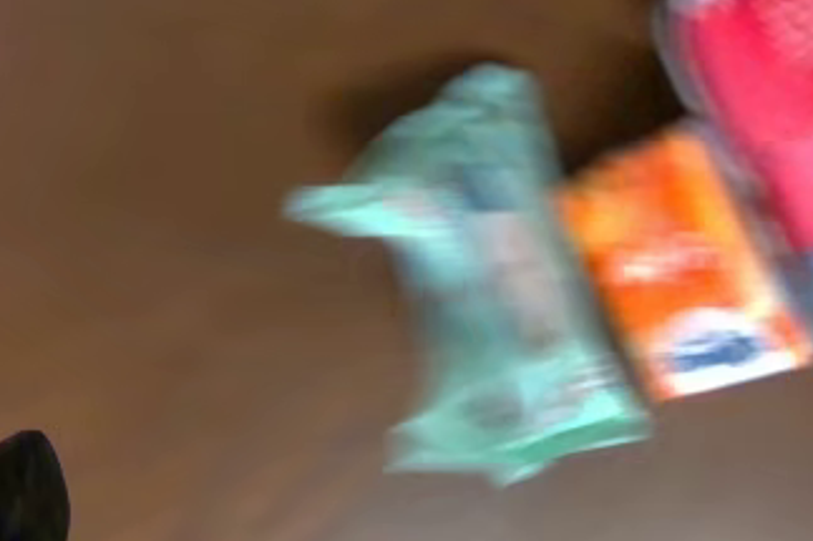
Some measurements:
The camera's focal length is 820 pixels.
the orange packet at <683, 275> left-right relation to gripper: right
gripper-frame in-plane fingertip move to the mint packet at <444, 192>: left 0.5 centimeters and down 3.4 centimeters
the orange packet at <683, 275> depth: 24.6 centimeters
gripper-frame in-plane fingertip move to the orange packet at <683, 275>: right 6.8 centimeters and down 5.5 centimeters
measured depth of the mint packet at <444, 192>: 25.1 centimeters
